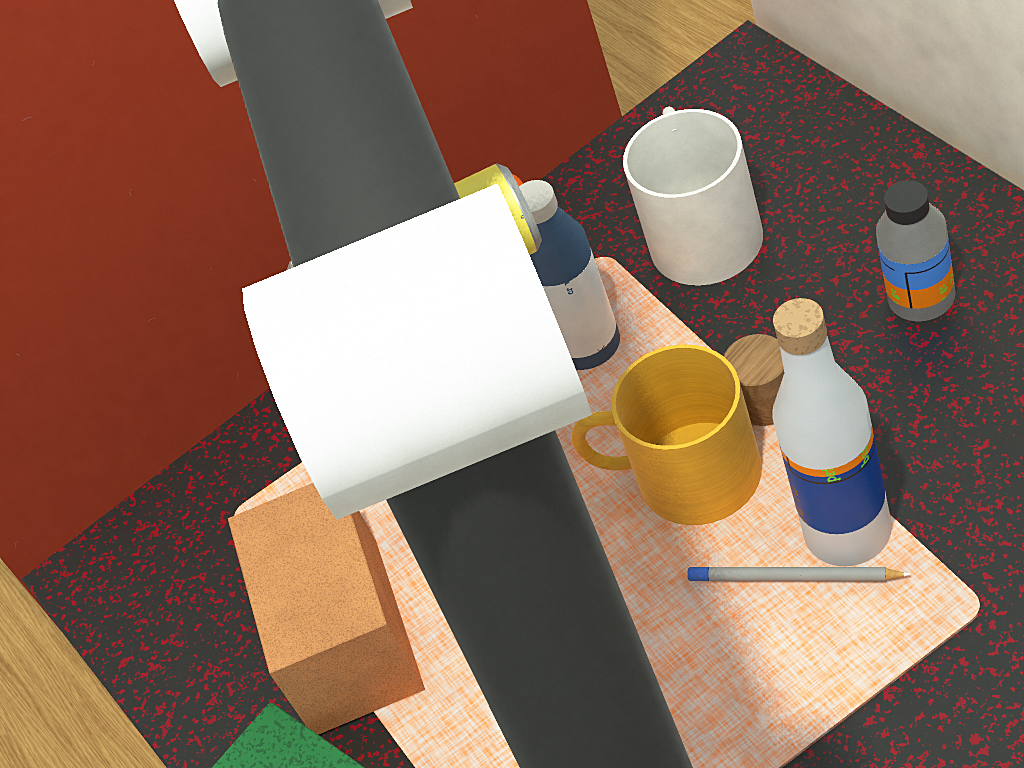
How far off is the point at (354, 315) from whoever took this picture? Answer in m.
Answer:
Its depth is about 0.67 metres.
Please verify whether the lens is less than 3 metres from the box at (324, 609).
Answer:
Yes.
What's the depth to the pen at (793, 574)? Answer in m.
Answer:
Around 1.36 metres.
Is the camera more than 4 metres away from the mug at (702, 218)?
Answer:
No.
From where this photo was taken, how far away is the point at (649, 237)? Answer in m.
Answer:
Estimated at 1.54 metres.
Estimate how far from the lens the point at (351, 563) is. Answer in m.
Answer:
Its depth is about 1.36 metres.
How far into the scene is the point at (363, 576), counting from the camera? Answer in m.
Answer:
Looks like 1.35 metres.
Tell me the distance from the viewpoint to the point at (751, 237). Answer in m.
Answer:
Estimated at 1.54 metres.
